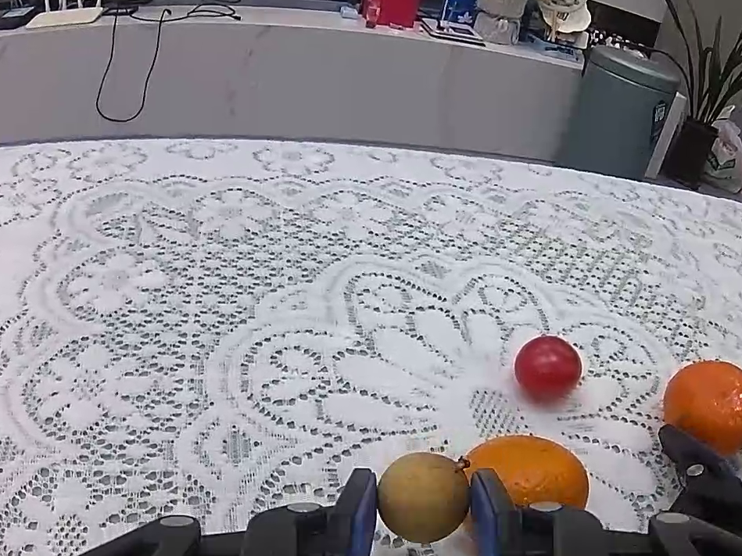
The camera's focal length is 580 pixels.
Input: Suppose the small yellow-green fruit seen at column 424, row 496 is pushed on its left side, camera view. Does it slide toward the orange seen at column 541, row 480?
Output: Yes.
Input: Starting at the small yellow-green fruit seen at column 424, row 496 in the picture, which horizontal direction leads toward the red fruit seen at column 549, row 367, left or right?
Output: Right.
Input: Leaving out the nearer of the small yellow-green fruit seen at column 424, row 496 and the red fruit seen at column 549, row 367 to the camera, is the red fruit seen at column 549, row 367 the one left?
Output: Yes.
